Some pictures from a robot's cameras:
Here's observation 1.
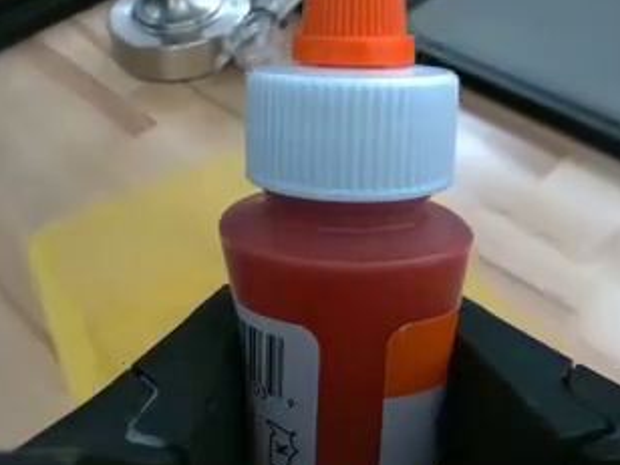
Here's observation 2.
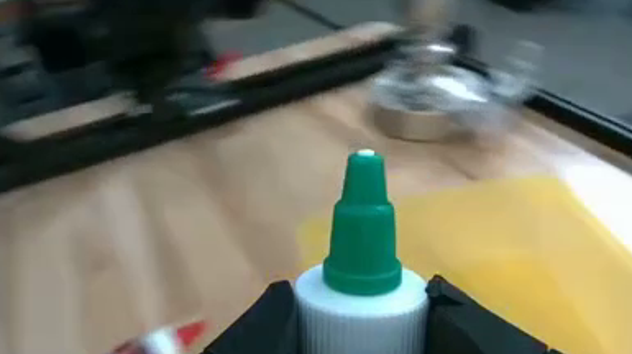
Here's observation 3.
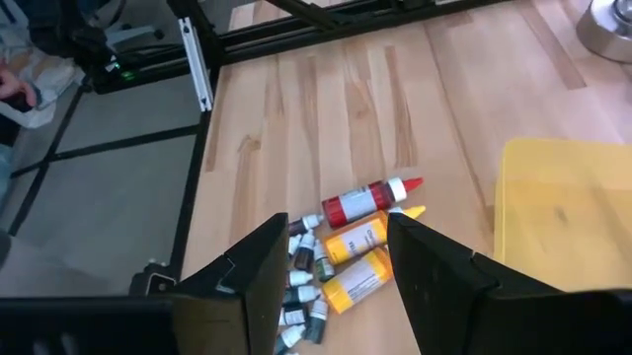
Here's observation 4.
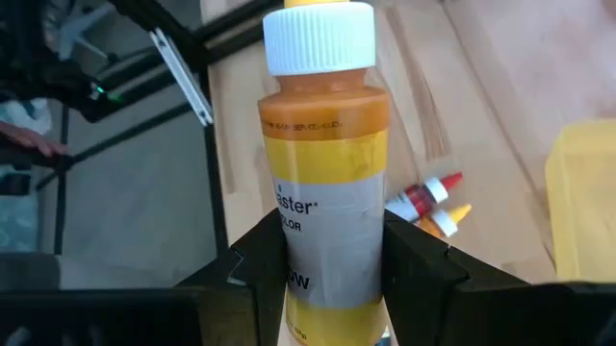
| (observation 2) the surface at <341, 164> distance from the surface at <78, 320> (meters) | 0.280 |
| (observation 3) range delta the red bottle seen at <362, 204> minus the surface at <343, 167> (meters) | -0.067 |
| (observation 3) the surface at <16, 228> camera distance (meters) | 1.728 |
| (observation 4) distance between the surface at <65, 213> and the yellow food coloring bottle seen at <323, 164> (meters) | 2.316 |
